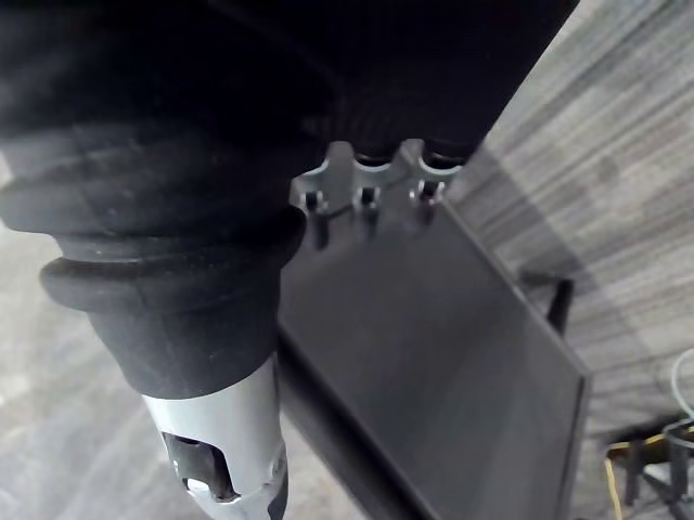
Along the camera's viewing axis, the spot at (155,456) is 45.5 cm out.
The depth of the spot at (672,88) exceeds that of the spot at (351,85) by 36.2 cm.
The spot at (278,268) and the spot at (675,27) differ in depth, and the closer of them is the spot at (278,268).
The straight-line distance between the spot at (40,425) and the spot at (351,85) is 58.9 cm.
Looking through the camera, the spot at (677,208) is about 48.9 cm away.
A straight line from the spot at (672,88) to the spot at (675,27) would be 7.5 cm long.
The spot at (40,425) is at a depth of 42.7 cm.
